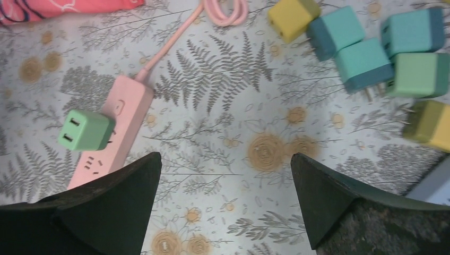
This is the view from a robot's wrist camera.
Query: If you were moving the plug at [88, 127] instead, would you move it right or left, as the camera sees it, to put it dead centre?
a) right
b) left
Result: a) right
Query: During a right-to-left gripper sweep in the camera's view, is the plug reached after or before the gripper's present spot?
a) before
b) after
Result: b) after
Query: Which side of the gripper, right or left, faces toward the pink power strip in the camera image?
a) right
b) left
Result: b) left
Query: Which direction in the picture, left or right, would the pink power strip travel if it were pushed directly away from the gripper?
a) right
b) left
Result: b) left
